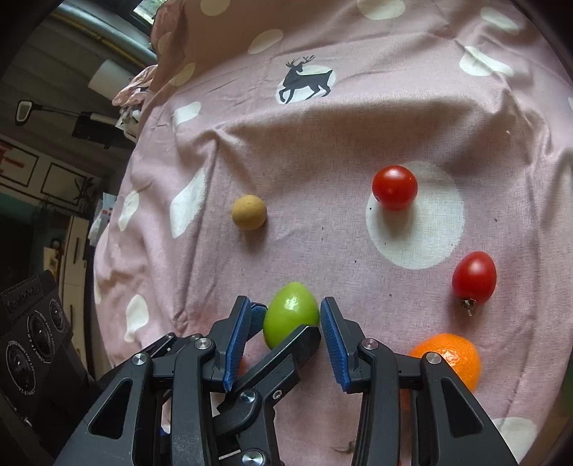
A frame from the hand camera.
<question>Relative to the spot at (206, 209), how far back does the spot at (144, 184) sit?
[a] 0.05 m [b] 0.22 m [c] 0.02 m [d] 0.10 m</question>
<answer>[d] 0.10 m</answer>
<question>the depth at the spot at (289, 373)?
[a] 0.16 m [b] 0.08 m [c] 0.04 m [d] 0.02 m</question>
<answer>[b] 0.08 m</answer>
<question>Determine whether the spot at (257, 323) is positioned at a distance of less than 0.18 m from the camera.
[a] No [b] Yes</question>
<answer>[b] Yes</answer>
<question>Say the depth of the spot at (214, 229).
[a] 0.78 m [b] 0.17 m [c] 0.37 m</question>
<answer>[b] 0.17 m</answer>
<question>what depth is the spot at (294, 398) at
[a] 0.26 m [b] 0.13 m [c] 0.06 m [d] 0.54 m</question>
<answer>[b] 0.13 m</answer>
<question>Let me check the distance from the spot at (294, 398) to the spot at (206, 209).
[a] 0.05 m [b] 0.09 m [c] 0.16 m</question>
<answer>[c] 0.16 m</answer>
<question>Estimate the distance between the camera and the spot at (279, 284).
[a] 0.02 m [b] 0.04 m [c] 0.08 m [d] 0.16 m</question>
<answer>[d] 0.16 m</answer>
